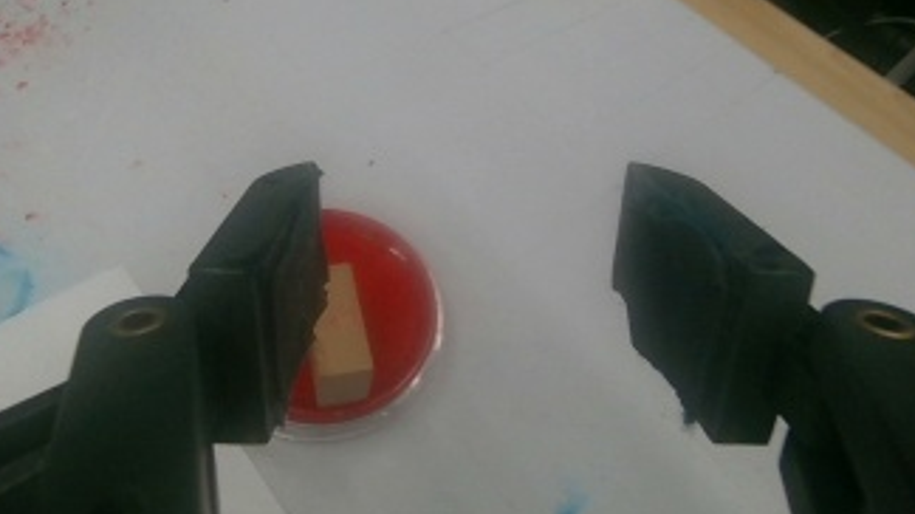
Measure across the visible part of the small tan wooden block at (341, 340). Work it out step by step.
Actual size ≈ 3.9 cm
Endpoints: (341, 266), (341, 402)
Size in the image = 402 - 266 = 136 px
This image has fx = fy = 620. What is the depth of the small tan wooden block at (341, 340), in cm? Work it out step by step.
Distance from the camera = focal length · actual size / size in the image = 620 · 3.9 / 136 = 17.8 cm
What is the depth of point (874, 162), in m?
0.317
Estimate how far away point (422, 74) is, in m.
0.299
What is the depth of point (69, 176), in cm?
23.2
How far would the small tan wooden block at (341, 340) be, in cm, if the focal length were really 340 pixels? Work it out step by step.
Distance from the camera = focal length · actual size / size in the image = 340 · 3.9 / 136 = 9.8 cm
